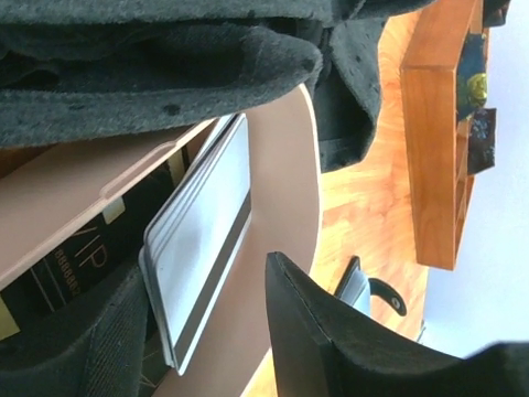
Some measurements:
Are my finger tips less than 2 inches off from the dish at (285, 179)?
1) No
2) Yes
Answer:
1
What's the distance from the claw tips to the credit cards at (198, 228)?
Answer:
0.5 inches
